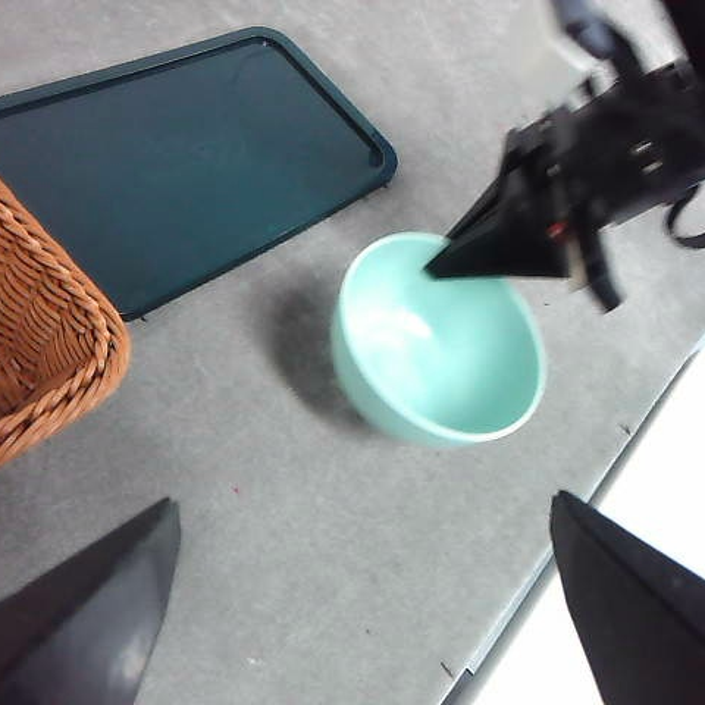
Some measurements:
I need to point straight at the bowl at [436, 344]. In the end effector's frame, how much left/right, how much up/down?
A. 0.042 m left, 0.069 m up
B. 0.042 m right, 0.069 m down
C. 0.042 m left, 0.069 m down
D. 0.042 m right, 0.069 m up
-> B
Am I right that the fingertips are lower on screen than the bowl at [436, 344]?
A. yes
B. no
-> A
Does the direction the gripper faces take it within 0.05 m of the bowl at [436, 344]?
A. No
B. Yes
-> A
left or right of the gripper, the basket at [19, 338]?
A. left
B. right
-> A
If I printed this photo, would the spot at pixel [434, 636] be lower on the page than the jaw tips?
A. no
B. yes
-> B
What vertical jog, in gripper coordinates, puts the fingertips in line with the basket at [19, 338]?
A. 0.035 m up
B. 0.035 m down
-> B
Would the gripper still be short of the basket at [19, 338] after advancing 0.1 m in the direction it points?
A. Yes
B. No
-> A
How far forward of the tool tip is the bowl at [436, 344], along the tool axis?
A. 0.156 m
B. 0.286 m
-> B
